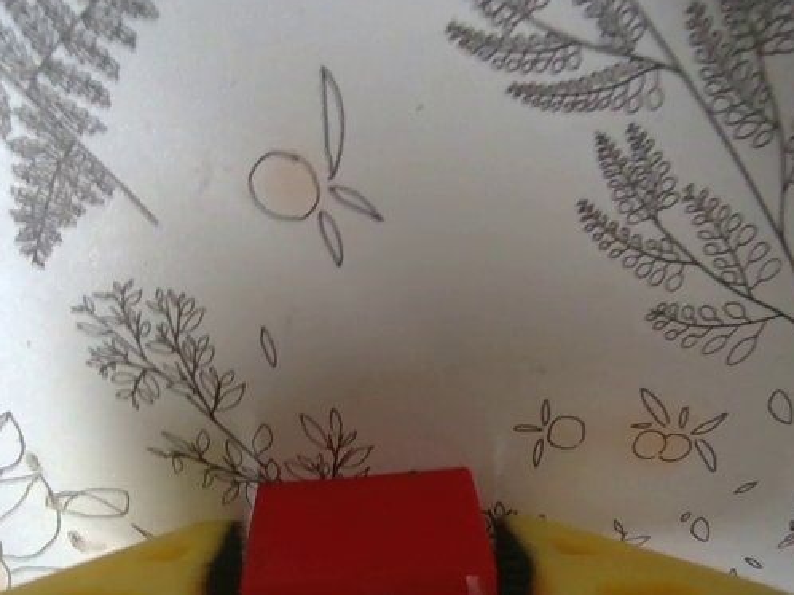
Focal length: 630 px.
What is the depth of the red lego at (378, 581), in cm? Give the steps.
Actual span ≈ 3.1 cm
Edges: (241, 581), (496, 581)
Apparent span = 496 - 241 = 255 px
Distance = focal length × actual span / apparent span = 630 × 3.1 / 255 = 7.7 cm
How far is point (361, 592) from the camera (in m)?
0.074
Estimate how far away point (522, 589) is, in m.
0.077
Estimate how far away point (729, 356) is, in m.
0.084
